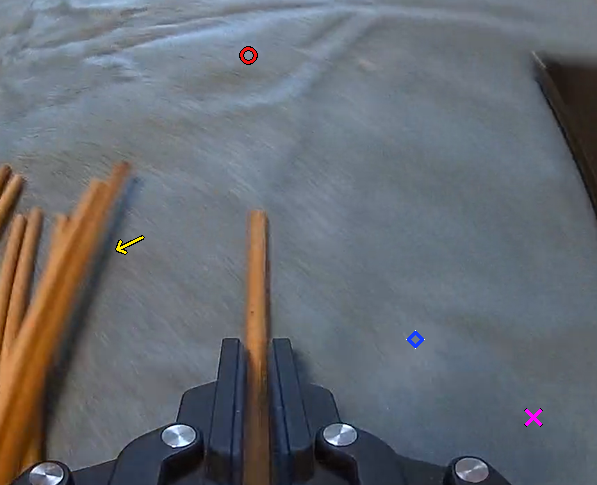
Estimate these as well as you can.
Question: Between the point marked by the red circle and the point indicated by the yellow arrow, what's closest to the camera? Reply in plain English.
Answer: Between the point marked by the red circle and the point indicated by the yellow arrow, the lens is nearest to the point indicated by the yellow arrow.

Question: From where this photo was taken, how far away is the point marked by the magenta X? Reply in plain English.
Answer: The estimated depth of the point marked by the magenta X from the camera is 118 millimetres.

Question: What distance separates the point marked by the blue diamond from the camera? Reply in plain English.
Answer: Measured from the camera, the point marked by the blue diamond is 132 millimetres away.

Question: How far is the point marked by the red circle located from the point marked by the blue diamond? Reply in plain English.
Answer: A string stretched from the point marked by the red circle to the point marked by the blue diamond would measure 145 millimetres.

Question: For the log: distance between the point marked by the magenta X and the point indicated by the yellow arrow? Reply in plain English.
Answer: Measured in 3D, the distance from the point marked by the magenta X to the point indicated by the yellow arrow is 159 millimetres.

